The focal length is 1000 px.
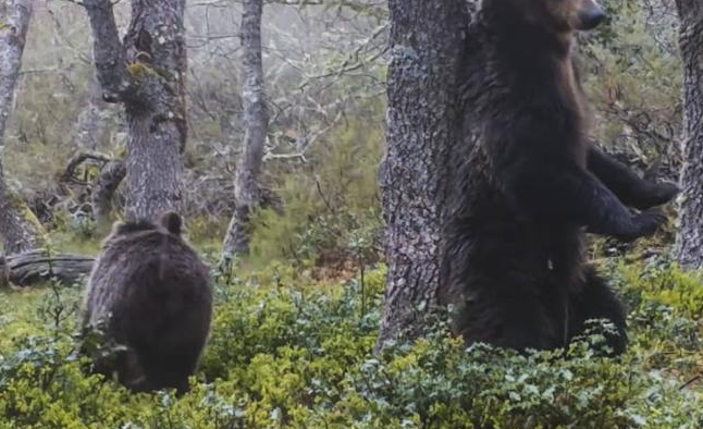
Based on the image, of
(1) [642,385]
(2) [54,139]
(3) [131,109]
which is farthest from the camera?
(2) [54,139]

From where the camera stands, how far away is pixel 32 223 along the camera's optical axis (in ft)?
48.4

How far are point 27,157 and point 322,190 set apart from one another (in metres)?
8.77

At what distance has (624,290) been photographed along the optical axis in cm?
832

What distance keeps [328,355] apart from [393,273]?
92 cm

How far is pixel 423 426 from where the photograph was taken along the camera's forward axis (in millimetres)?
5390

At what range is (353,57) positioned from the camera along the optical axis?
1315 cm

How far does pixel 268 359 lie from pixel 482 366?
204 cm

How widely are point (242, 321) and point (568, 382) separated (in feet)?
10.7

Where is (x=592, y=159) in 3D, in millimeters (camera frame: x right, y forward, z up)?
(1638, 6925, 374)

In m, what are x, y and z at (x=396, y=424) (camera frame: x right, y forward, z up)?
(0.23, 5.16, -1.07)

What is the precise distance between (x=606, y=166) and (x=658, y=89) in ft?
25.2

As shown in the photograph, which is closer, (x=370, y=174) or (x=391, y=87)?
(x=391, y=87)

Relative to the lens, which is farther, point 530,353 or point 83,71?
point 83,71

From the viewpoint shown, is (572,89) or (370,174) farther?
(370,174)

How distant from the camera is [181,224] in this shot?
792 centimetres

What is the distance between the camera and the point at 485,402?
5.50 m

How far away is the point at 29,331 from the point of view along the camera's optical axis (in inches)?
342

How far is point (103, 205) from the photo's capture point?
16.9 m

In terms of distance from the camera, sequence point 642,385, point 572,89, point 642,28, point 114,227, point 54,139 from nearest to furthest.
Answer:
point 642,385 < point 572,89 < point 114,227 < point 642,28 < point 54,139

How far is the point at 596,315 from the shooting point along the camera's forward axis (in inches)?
263

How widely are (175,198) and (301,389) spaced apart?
3815 millimetres

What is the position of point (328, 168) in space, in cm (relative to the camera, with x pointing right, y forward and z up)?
(-38, 1605, 74)
